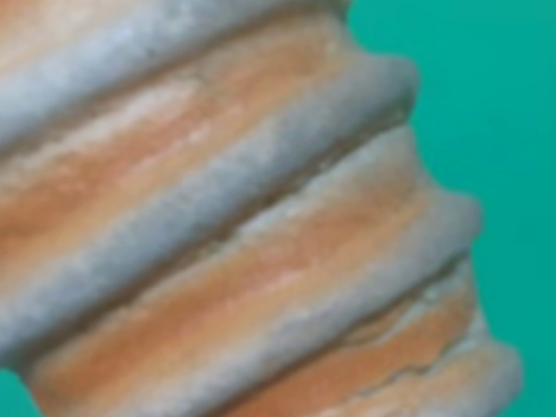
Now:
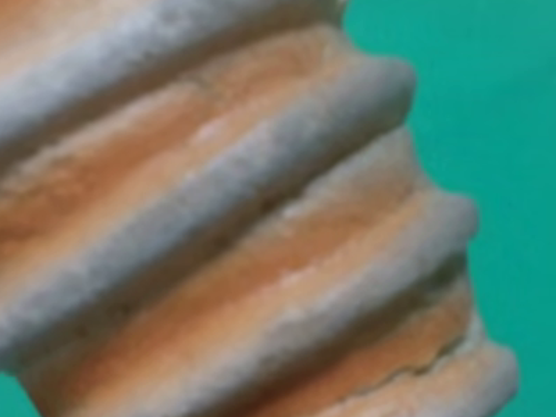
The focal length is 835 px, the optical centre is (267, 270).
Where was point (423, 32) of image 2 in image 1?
out of view
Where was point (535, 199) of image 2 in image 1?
out of view
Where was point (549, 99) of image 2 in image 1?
out of view
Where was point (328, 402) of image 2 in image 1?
moved
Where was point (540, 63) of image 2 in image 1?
out of view
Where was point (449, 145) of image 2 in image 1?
out of view
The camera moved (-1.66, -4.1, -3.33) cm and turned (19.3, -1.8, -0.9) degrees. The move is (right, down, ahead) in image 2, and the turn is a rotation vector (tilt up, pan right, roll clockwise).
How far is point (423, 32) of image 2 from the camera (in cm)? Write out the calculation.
Match in image 1: out of view, so can't triangulate
Depth ≈ 35.3 cm
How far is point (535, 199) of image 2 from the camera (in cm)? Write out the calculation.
Match in image 1: out of view, so can't triangulate
Depth ≈ 34.7 cm
